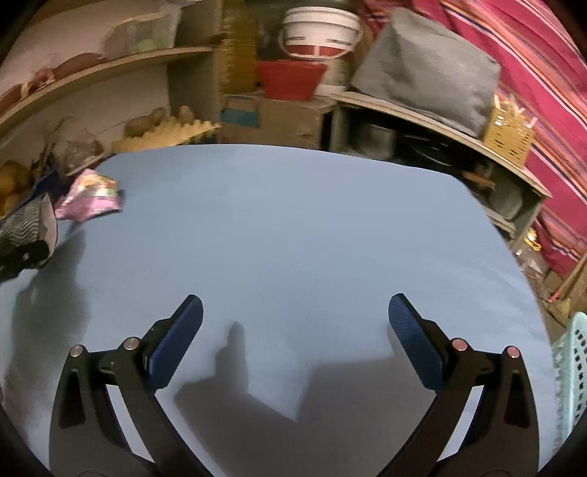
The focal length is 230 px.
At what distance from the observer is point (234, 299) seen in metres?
0.153

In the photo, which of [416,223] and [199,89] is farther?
[199,89]

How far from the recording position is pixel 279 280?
0.554 feet

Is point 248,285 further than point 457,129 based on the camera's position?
No

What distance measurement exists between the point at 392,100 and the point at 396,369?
31.18 inches

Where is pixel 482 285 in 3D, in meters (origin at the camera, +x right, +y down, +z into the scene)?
(0.192, 0.053, 0.166)

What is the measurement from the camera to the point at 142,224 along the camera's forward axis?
202 mm

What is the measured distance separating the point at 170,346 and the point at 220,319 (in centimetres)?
7.1

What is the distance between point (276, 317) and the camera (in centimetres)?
14.6

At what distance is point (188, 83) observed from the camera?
22.86 inches

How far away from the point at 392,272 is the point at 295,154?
227 mm

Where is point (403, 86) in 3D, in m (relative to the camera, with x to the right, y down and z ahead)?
(0.357, -0.475, 0.556)

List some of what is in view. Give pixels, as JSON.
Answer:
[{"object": "white-and-red plastic bucket", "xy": [319, 33]}, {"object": "pale green perforated basket", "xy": [568, 374]}]

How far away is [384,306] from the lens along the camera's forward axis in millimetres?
154

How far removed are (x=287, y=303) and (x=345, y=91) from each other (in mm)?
866

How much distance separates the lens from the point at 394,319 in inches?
4.08

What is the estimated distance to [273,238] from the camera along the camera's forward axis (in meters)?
0.201

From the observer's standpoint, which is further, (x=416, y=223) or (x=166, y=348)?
(x=416, y=223)
